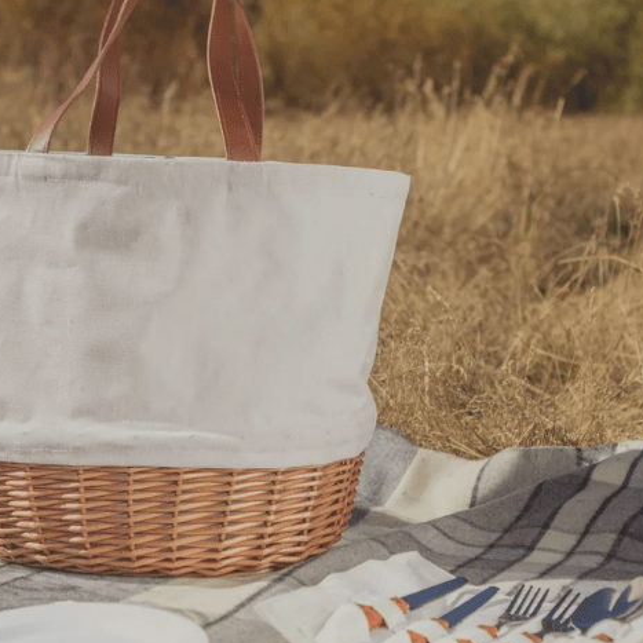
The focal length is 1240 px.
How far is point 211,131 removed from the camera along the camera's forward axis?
4227 millimetres

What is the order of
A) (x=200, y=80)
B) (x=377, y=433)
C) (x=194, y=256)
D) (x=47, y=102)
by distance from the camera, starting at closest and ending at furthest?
(x=194, y=256)
(x=377, y=433)
(x=47, y=102)
(x=200, y=80)

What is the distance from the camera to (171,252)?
4.01 feet

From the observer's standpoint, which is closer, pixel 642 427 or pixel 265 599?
pixel 265 599

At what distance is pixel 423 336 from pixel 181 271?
925mm

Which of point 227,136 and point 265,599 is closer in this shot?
point 265,599

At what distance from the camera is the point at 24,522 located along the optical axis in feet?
4.25

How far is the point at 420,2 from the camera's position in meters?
7.83

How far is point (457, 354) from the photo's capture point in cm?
214

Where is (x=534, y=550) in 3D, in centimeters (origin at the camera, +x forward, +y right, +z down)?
(137, 24, 26)

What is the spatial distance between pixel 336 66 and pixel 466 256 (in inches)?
183

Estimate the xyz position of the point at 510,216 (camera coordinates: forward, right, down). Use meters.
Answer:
(3.54, 0.54, -0.30)

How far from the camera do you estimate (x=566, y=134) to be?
4776 millimetres

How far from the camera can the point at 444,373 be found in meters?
2.09

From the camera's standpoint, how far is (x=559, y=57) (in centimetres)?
689

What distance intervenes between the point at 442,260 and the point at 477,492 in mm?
1372

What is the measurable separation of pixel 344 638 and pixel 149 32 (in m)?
6.63

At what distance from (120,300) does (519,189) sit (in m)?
2.55

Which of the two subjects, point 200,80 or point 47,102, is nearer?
point 47,102

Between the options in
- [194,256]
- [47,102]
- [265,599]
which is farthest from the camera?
[47,102]

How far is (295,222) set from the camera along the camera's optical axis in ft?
4.08

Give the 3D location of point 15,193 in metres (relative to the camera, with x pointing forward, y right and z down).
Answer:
(1.25, -0.30, -0.13)

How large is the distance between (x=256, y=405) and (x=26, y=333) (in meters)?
0.24
